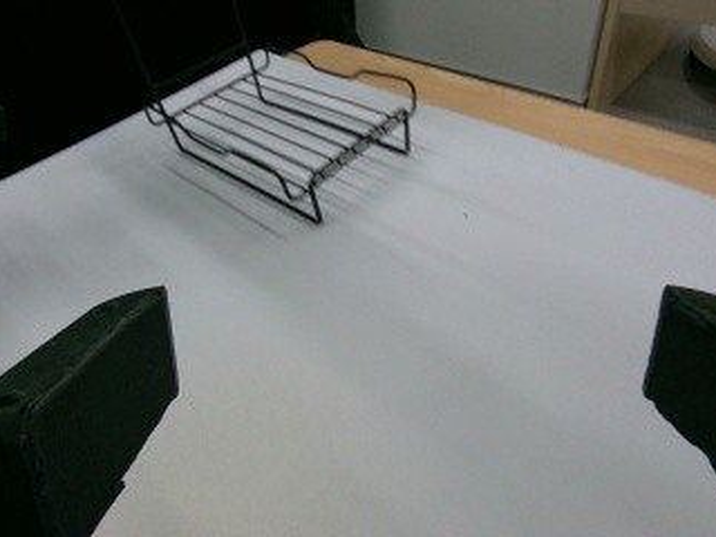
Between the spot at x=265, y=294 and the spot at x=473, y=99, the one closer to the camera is the spot at x=265, y=294.
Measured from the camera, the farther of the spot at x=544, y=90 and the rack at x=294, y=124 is the spot at x=544, y=90.
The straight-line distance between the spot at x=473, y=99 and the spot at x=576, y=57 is 1.070 metres.
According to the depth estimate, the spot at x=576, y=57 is 1.342 metres from the camera.
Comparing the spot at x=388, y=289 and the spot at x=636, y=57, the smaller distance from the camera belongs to the spot at x=388, y=289.
